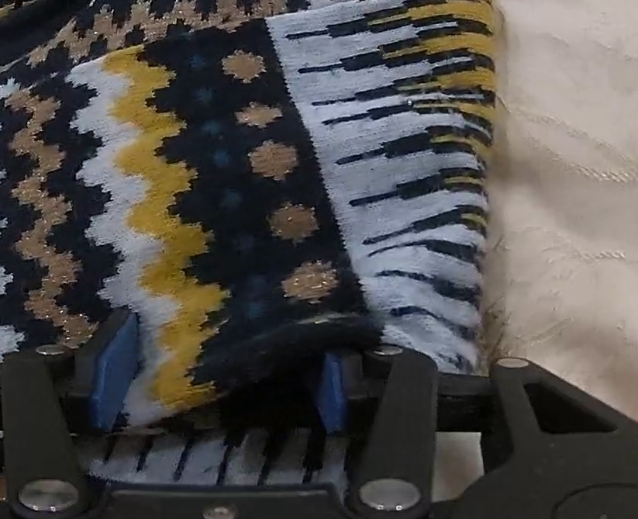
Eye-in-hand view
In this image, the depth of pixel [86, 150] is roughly 0.147 metres.
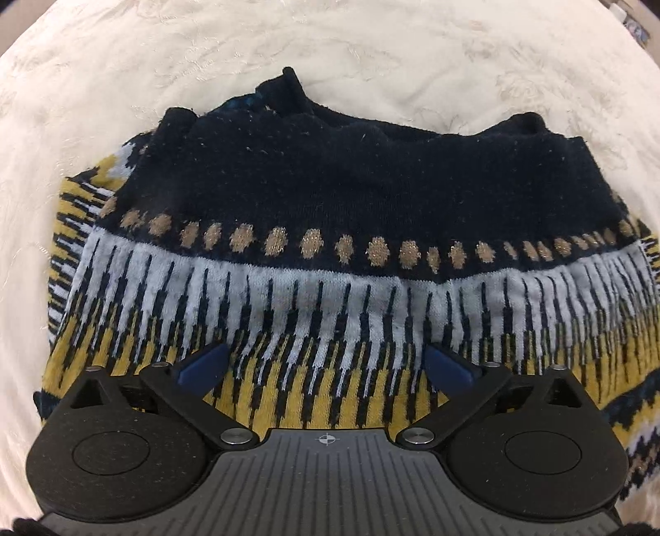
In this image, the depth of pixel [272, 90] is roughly 0.143 metres.
